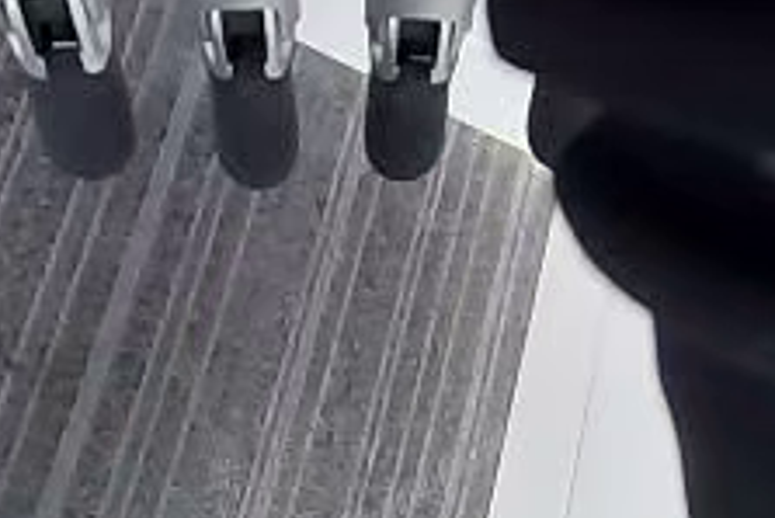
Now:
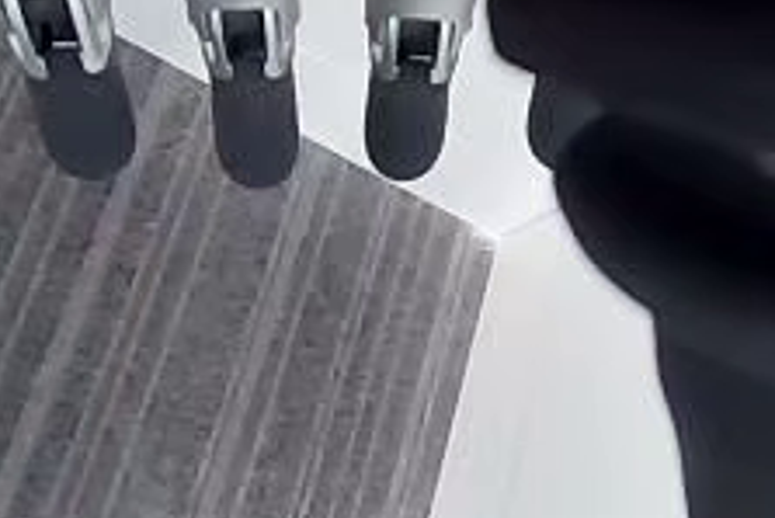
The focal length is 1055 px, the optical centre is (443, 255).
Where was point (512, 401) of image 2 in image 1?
[581, 339]
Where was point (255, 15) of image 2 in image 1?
on the gripper
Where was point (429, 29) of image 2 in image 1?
on the gripper
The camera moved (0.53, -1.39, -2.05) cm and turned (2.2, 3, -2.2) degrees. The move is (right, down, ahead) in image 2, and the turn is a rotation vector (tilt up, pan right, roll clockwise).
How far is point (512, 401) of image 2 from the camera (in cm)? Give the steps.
Same point in image 1: (581, 339)
Lens distortion: small
Without the rotation = (581, 339) rotated by (-2.2, -3, 2.2) degrees = (521, 384)
Shift in y = 384 - 401 = -17 px
Pixels from centre = 384 - 255 = 129 px
Depth = (focal length × move down - pixels from centre × move ahead) / shift = (1055 × (-1.39) - 129 × (-2.05)) / (-17) = (-1466.45 - (-264.45)) / (-17) = -1202 / (-17) = 70.7 cm
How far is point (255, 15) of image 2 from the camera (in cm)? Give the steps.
Same point in image 1: it moves with the camera, so can't triangulate
Depth ≈ 16.6 cm
